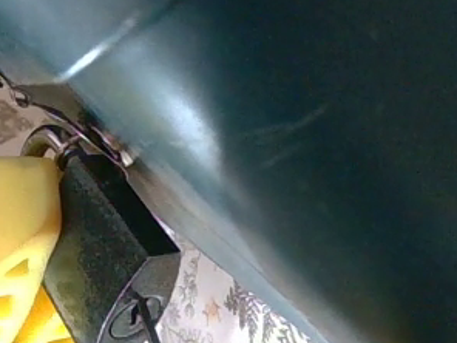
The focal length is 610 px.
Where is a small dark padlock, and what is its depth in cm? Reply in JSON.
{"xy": [115, 260], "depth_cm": 10.7}
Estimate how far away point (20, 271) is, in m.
0.114
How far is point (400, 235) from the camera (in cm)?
6.1
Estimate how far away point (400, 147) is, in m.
0.058
